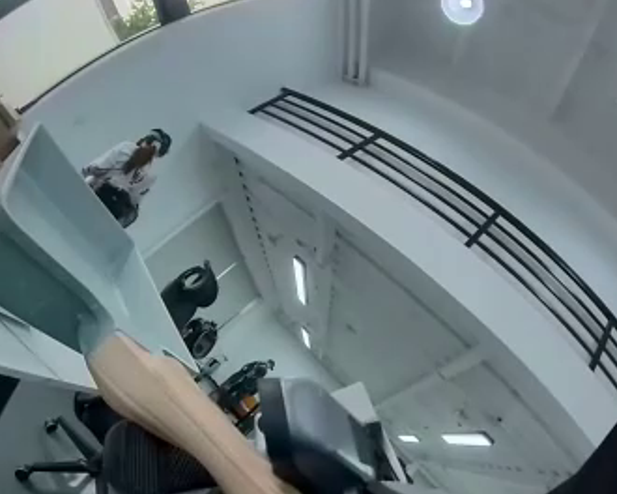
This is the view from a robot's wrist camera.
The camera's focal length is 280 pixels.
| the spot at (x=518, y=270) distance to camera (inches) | 90.0 |
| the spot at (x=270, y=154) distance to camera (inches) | 117.0 |
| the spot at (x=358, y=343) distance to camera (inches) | 159.5 |
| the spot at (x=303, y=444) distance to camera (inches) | 3.0 |
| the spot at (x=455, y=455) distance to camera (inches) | 137.5 |
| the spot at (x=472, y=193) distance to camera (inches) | 108.0 |
